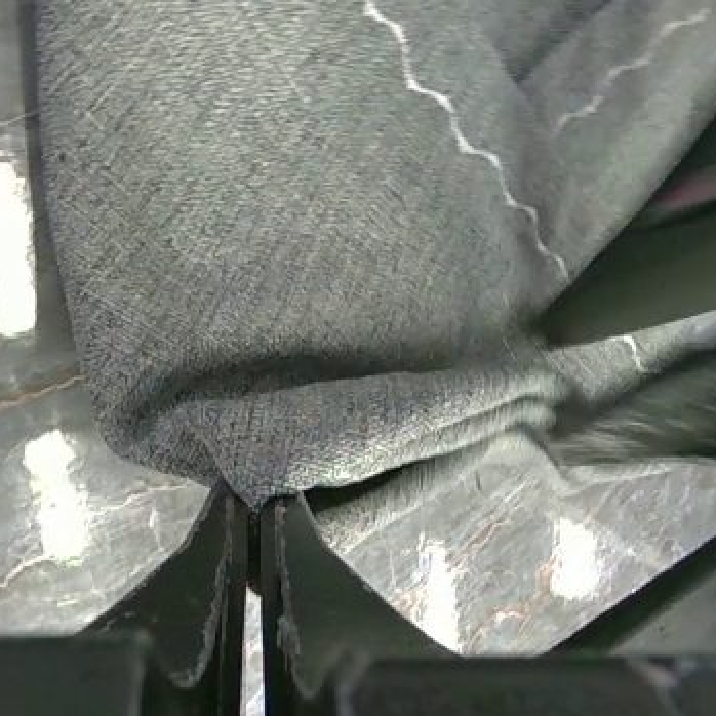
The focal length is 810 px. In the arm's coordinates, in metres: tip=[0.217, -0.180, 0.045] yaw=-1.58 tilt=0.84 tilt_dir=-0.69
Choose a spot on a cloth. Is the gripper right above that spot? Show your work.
Cloth: pixel (347, 130)
Going straight down, the gripper lands at: (162, 443)
Offset right in the image ≈ 0.046 m
Offset up in the image ≈ 0.067 m
Image right, in the arm's axes = (cos(yaw), sin(yaw)) = (cos(-1.58), sin(-1.58)) = (-0.009, -1.000)
Image up, in the arm's axes = (-sin(yaw), cos(yaw)) = (1.000, -0.009)
Move = offset right × image right + offset up × image up = 0.046 × (-0.009, -1.000) + 0.067 × (1.000, -0.009) = (0.067, -0.047) m
Goal = tip + move = (0.217, -0.180) + (0.067, -0.047) = (0.284, -0.227) m
Distance to move = √(0.067² + (-0.047)²) = 0.082 m
Lined up (within 0.02 m)? 0.082 ≥ 0.02, so no
